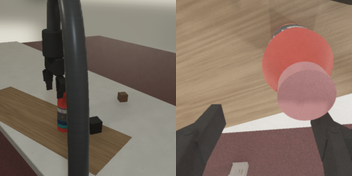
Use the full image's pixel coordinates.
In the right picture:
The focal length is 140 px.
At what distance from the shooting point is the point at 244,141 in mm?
1290

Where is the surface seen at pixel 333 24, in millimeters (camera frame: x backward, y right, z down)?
(-182, 100, -91)

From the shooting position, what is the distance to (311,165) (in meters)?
1.363

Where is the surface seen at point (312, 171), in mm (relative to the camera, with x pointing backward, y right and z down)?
(-1407, 524, 905)

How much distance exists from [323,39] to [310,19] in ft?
0.364

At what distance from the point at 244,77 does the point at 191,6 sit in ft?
0.393

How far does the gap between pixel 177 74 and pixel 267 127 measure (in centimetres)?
19.0

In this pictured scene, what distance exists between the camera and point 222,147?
4.460ft

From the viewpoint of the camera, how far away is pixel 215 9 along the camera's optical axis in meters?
0.197

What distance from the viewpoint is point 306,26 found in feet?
0.619

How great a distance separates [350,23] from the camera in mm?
178

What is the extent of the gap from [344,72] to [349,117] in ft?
0.337

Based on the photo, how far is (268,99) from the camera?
25.4 centimetres

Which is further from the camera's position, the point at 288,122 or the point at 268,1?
the point at 288,122

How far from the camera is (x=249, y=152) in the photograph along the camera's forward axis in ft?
4.452
